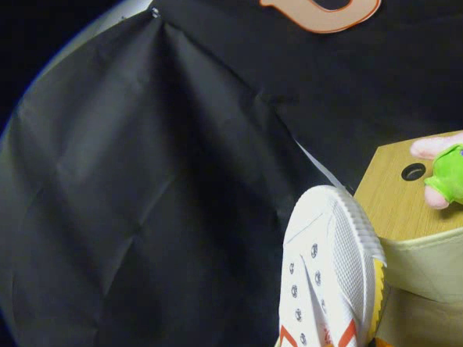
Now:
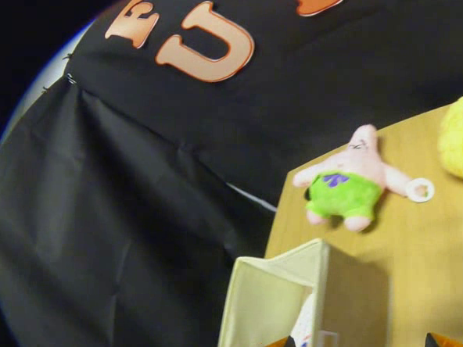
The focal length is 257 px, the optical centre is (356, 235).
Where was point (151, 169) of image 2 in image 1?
[218, 109]
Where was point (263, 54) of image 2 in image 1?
[385, 14]
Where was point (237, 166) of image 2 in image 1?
[317, 130]
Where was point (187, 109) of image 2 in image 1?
[280, 52]
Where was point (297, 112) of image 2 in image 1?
[411, 81]
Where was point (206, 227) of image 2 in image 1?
[263, 186]
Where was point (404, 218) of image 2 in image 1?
out of view
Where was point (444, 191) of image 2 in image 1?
out of view
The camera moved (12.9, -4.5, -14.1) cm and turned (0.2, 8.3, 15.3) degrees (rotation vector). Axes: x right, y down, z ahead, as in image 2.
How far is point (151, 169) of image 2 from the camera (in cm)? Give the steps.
Match in image 1: (218, 109)
Lens distortion: too large to triangulate
Estimated depth ≈ 76.3 cm
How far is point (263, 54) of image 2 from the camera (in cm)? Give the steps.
Match in image 1: (385, 14)
Lens distortion: too large to triangulate
Estimated depth ≈ 52.6 cm
